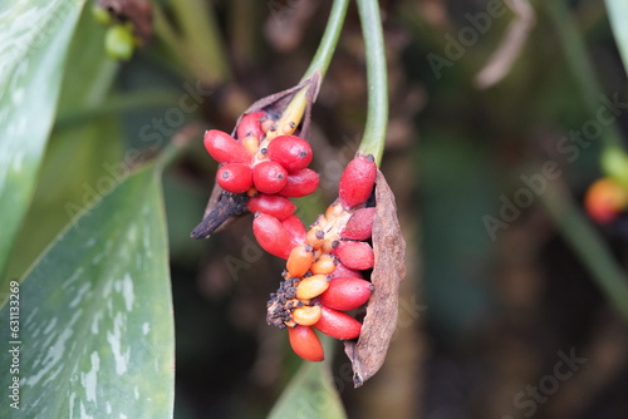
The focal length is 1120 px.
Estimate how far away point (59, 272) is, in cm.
27.5
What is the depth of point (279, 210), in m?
0.23
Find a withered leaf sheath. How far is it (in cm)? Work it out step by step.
Pixel: (382, 286)
Edges: (367, 379), (384, 178)
Size in pixels = sqrt((384 - 367)^2 + (379 - 178)^2) = 202 px
Actual size: about 4.0 cm
Depth = focal length * actual size / size in pixels = 1120 * 4.0 / 202 = 22.2 cm
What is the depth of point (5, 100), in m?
0.26
